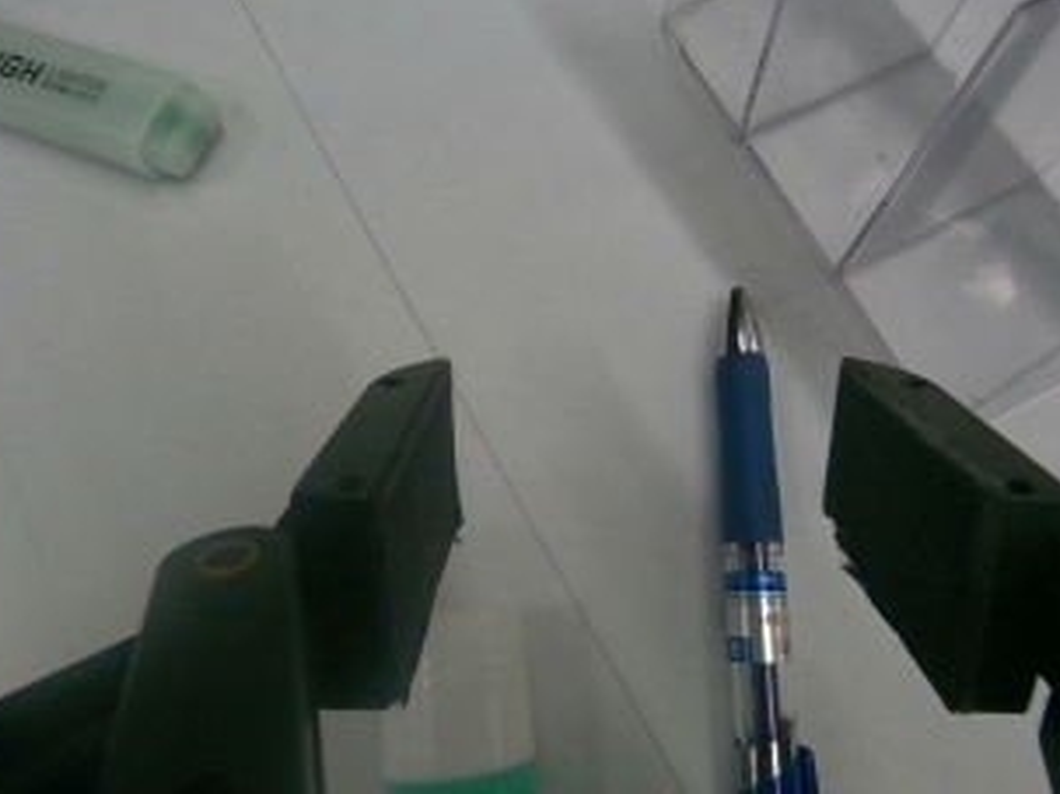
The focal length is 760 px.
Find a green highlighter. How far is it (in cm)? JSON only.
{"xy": [26, 71], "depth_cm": 17.8}
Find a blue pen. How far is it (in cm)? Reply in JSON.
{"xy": [746, 480], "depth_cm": 14.9}
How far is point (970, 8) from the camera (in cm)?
10.2
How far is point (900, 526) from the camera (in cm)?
8.4
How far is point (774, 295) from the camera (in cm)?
17.2
